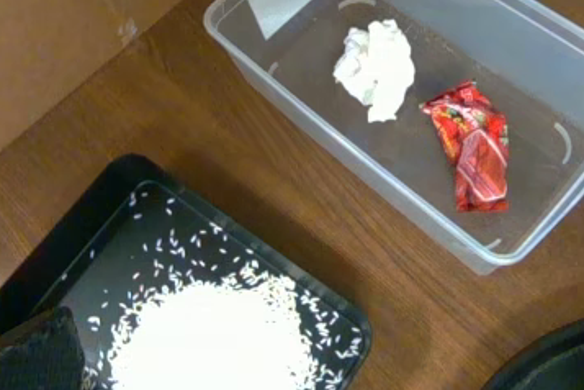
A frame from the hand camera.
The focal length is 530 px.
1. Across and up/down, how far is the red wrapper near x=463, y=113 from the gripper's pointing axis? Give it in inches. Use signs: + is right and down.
4.0, 4.1
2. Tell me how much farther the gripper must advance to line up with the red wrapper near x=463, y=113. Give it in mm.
349
